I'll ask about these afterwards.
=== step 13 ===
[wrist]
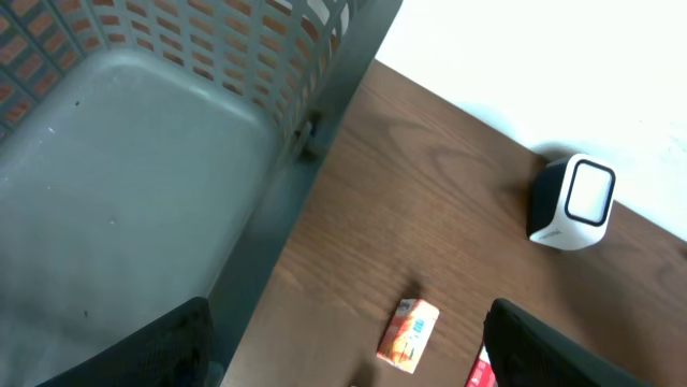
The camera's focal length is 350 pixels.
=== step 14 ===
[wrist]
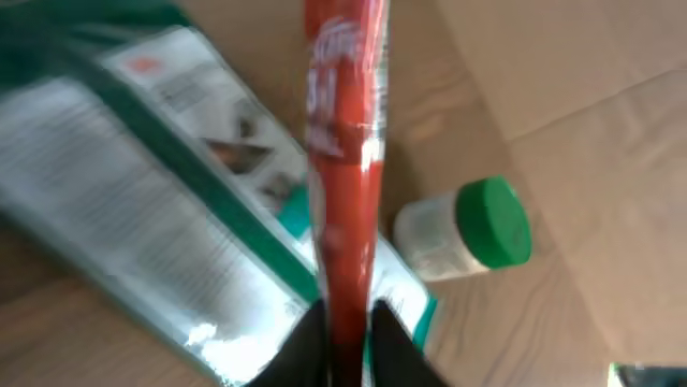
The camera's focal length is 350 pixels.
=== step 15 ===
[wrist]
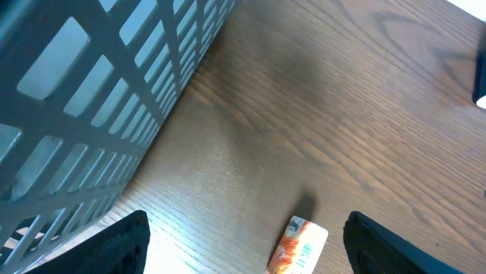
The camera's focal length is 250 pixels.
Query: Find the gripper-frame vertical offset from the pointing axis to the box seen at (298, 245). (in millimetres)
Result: down: 140
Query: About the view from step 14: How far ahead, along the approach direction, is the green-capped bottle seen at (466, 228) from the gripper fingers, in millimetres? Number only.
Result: 126
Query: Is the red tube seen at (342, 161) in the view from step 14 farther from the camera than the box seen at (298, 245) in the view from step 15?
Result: No.
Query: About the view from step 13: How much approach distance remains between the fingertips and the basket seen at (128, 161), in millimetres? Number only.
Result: 238
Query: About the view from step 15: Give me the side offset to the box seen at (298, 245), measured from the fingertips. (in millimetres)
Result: right: 56
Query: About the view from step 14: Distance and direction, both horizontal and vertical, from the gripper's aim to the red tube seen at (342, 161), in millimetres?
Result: right: 0 and up: 50
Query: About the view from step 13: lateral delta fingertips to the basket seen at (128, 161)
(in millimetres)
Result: left: 206
